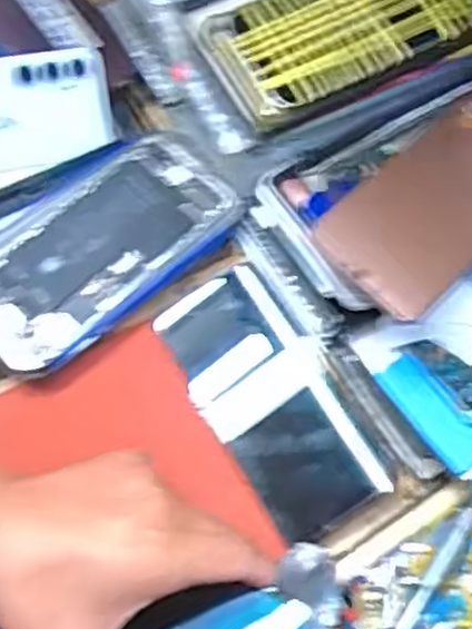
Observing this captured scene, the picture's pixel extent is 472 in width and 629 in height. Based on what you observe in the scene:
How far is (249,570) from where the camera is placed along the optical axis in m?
0.40

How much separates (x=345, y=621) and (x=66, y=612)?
150 mm

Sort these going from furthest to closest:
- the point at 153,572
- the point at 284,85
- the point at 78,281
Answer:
the point at 78,281 > the point at 284,85 > the point at 153,572

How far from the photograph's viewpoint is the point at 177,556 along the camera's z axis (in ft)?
1.26

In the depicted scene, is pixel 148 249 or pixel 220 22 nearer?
pixel 220 22

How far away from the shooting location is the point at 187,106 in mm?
538

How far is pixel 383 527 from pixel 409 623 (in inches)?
1.92

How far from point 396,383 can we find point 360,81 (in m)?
0.17

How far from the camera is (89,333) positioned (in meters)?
0.48

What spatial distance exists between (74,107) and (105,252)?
0.10 metres

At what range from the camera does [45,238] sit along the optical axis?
49.3 cm

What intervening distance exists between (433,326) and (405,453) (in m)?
0.08

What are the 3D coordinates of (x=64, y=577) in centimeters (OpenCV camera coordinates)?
(-7.7, 11.6, 38.0)

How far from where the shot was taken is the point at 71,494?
0.40 metres

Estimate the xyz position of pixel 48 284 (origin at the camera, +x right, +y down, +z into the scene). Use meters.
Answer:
(-0.112, -0.019, 0.484)

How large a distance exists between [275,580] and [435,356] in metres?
0.15

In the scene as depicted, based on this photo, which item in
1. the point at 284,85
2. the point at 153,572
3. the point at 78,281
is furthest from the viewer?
the point at 78,281

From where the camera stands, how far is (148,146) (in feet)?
1.72

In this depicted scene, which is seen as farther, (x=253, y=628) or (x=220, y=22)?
(x=220, y=22)

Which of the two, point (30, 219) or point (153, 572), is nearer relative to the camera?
point (153, 572)

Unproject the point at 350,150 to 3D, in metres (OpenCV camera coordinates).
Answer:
(0.066, -0.095, 0.454)

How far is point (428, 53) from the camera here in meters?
0.45

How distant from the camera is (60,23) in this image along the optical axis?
53.7cm
